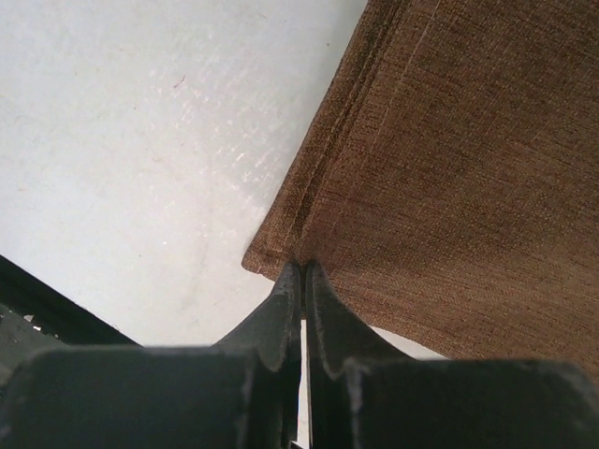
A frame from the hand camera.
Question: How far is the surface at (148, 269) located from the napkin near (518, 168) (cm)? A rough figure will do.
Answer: 15

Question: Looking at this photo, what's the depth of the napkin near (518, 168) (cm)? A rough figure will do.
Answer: 13

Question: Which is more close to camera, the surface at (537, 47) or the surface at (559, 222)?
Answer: surface at (537, 47)

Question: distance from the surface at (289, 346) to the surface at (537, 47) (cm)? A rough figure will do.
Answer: 11

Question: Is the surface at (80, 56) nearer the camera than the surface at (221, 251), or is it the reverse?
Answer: surface at (80, 56)

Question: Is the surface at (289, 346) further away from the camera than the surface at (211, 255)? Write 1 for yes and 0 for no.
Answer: 0

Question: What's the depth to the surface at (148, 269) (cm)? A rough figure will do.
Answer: 18

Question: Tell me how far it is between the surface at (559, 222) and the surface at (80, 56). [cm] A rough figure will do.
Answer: 17

